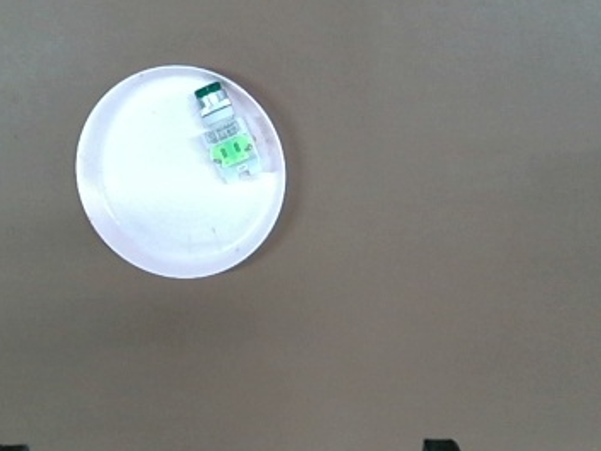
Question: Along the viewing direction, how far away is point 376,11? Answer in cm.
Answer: 54.1 cm

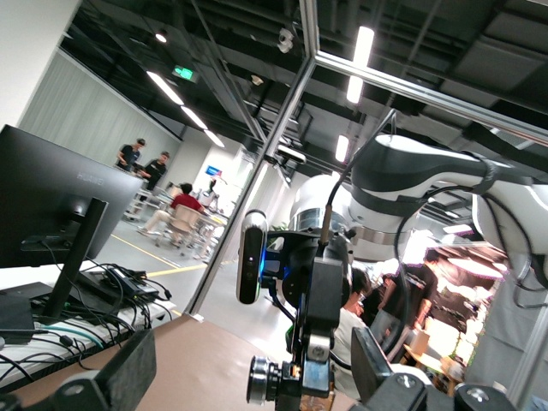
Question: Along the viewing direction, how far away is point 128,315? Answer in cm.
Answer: 104.2 cm

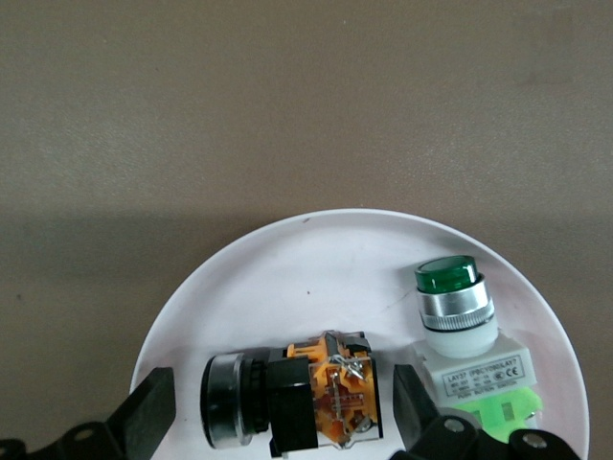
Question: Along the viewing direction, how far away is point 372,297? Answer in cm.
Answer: 15.9 cm

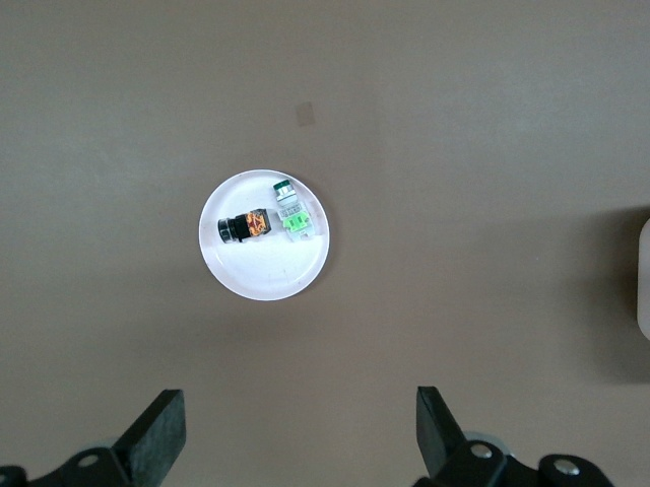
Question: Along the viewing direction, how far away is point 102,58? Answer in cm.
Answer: 54.3 cm

